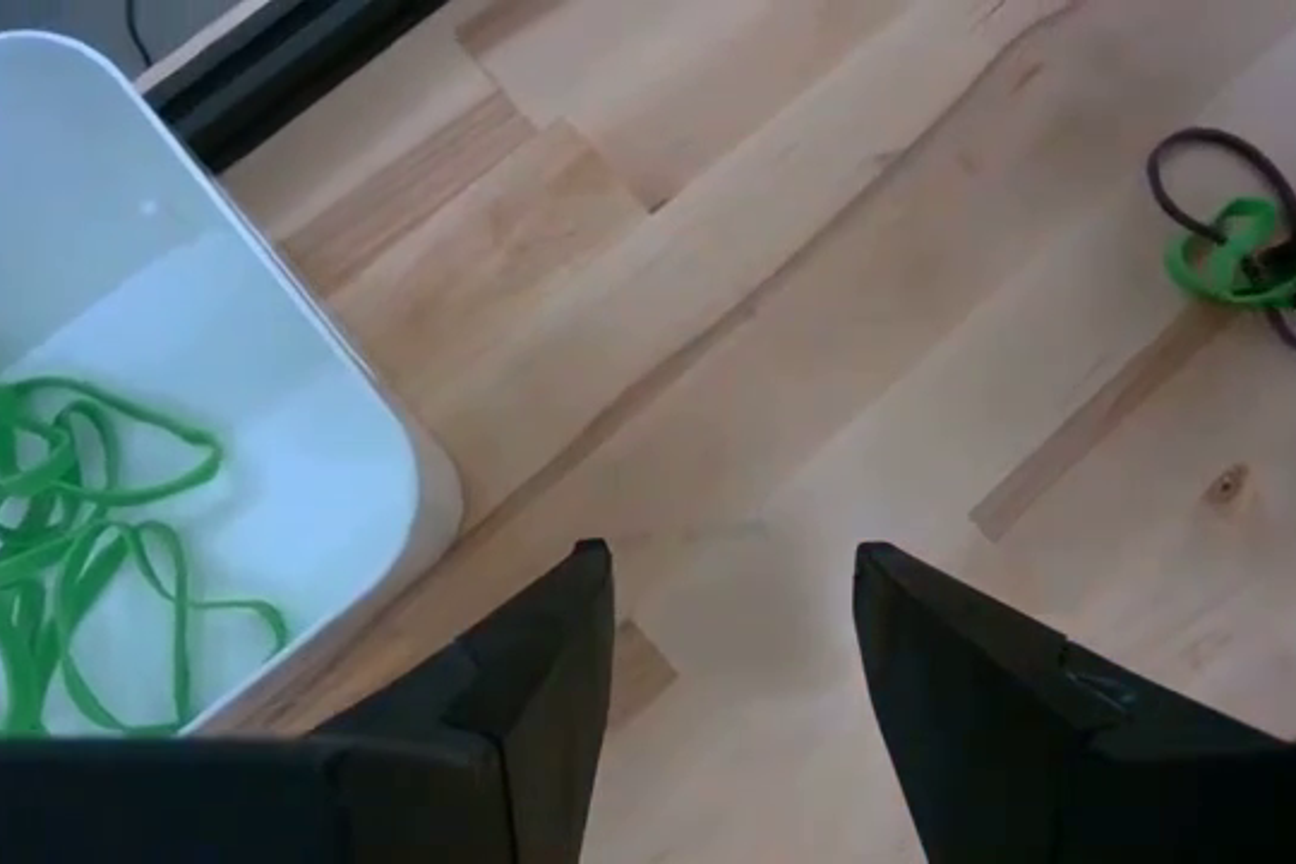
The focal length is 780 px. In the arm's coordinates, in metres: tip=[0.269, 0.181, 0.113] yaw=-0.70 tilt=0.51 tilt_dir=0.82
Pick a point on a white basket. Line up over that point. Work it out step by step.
White basket: pixel (351, 409)
Spot straight below the gripper: (692, 571)
Offset right in the image ~ -0.100 m
Offset up in the image ~ 0.048 m
Image right, in the arm's axes = (cos(yaw), sin(yaw)) = (cos(-0.70), sin(-0.70)) = (0.765, -0.644)
Image up, in the arm's axes = (-sin(yaw), cos(yaw)) = (0.644, 0.765)
Move = offset right * image right + offset up * image up = -0.100 * (0.765, -0.644) + 0.048 * (0.644, 0.765) = (-0.046, 0.101) m
Goal = tip + move = (0.269, 0.181) + (-0.046, 0.101) = (0.223, 0.282) m
Distance to move = sqrt((-0.046)**2 + 0.101**2) = 0.111 m
Lined up before moving (within 0.02 m)? 0.111 >= 0.02, so no
